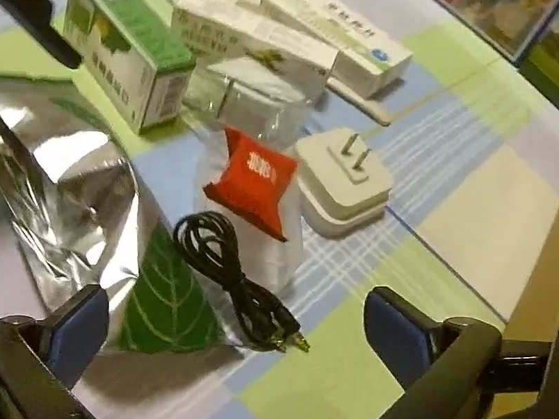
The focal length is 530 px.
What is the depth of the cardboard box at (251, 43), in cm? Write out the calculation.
True size ≈ 12.3 cm
Edges: (173, 11), (329, 75)
Apparent size = sqrt((329 - 173)^2 + (75 - 11)^2) = 169 px
Distance from the camera = focal length * true size / apparent size = 530 * 12.3 / 169 = 38.6 cm
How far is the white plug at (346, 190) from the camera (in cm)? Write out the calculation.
True size ≈ 6.5 cm
Edges: (330, 131), (356, 228)
Apparent size = sqrt((356 - 330)^2 + (228 - 131)^2) = 100 px
Distance from the camera = focal length * true size / apparent size = 530 * 6.5 / 100 = 34.5 cm
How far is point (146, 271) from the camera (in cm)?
21.7
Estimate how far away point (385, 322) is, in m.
0.13
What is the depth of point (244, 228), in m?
0.25
